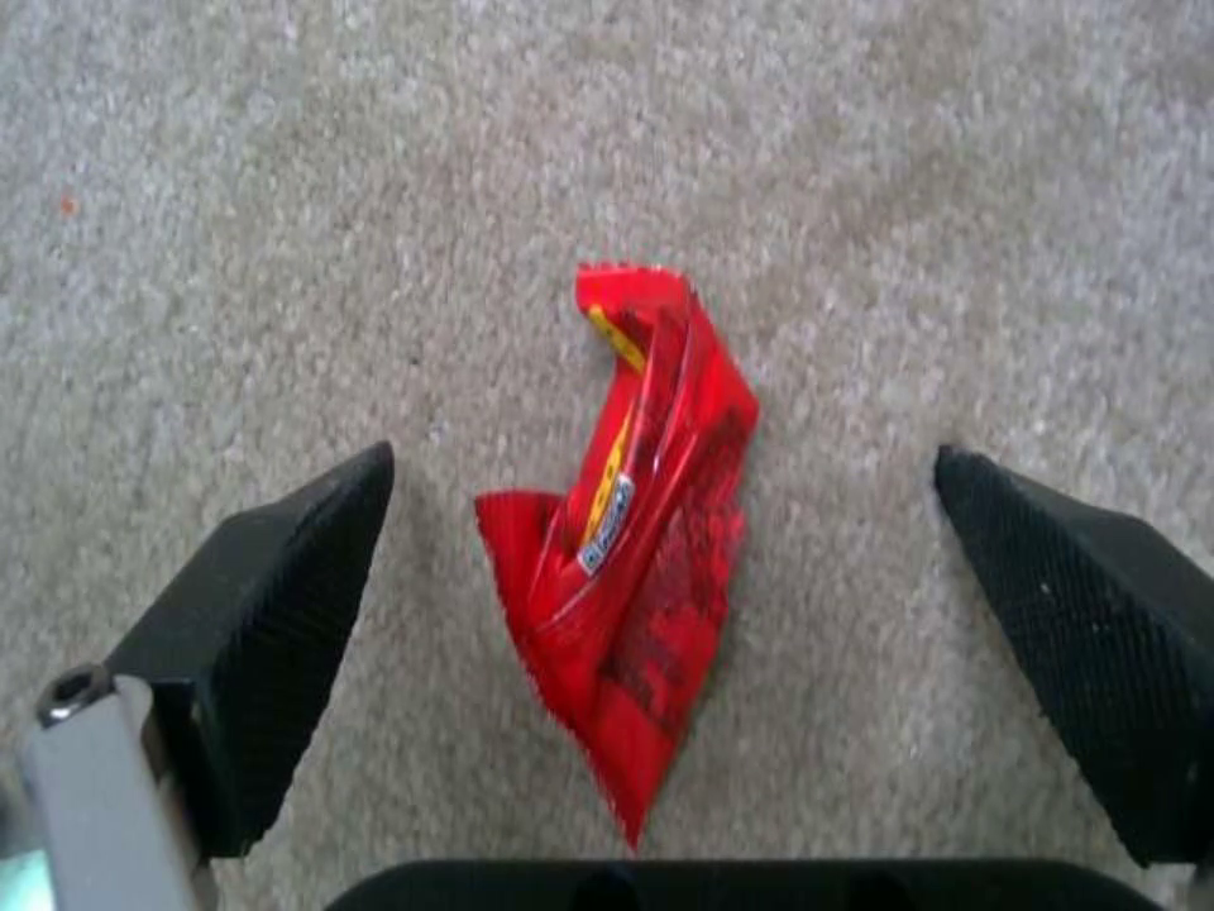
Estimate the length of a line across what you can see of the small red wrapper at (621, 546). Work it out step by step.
Actual size ≈ 4.7 cm
Endpoints: (484, 493), (726, 587)
Size in pixels = √((726 − 484)² + (587 − 493)²) = 260 px
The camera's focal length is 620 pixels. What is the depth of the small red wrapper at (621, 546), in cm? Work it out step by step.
Depth = focal length × actual size / size in pixels = 620 × 4.7 / 260 = 11.2 cm
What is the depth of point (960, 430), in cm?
12.7
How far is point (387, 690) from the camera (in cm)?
13.0
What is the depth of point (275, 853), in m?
0.129
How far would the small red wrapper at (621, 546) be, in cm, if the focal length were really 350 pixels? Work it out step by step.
Depth = focal length × actual size / size in pixels = 350 × 4.7 / 260 = 6.3 cm
